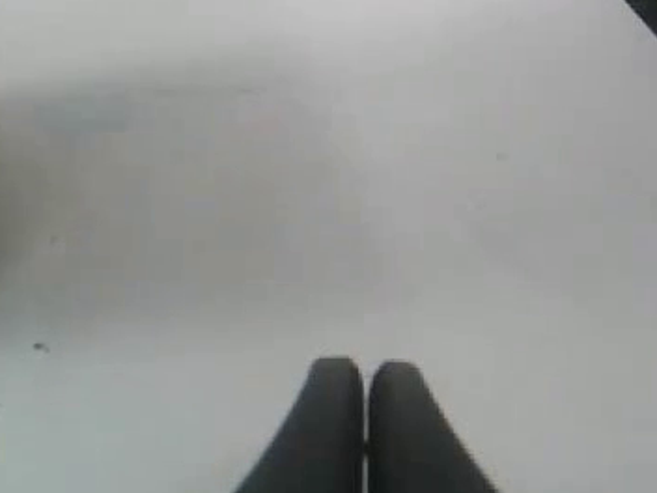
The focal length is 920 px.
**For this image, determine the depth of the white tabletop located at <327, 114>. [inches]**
18.5

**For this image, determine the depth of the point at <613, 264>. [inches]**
14.9

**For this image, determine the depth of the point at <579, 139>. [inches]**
17.6

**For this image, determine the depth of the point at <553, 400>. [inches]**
12.8

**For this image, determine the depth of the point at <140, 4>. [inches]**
22.4

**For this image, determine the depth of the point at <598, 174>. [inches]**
16.7

